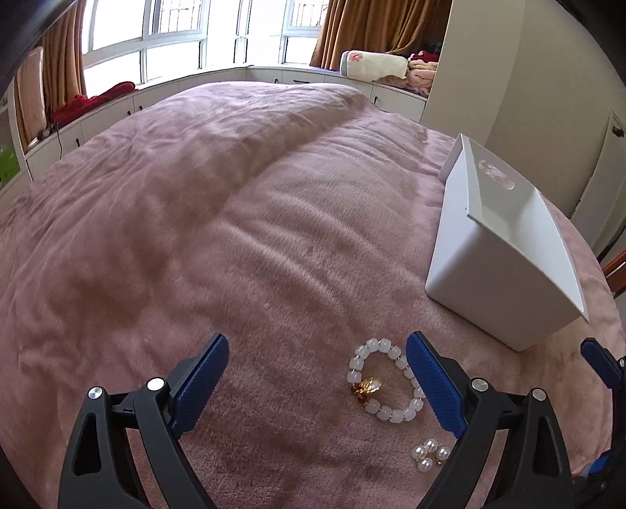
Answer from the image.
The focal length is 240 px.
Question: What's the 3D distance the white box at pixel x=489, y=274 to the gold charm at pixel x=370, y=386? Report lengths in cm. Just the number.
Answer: 12.8

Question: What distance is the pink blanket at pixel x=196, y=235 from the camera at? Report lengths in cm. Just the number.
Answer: 19.9

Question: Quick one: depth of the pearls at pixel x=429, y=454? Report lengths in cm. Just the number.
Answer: 12.6

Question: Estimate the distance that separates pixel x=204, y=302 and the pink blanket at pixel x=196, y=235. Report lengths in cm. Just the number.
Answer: 7.5

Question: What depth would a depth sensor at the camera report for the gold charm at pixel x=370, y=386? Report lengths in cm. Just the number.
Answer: 14.9

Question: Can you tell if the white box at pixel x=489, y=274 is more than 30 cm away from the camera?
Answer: no

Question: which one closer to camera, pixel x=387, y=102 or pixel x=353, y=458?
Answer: pixel x=353, y=458

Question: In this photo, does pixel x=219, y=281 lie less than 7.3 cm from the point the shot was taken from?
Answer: no

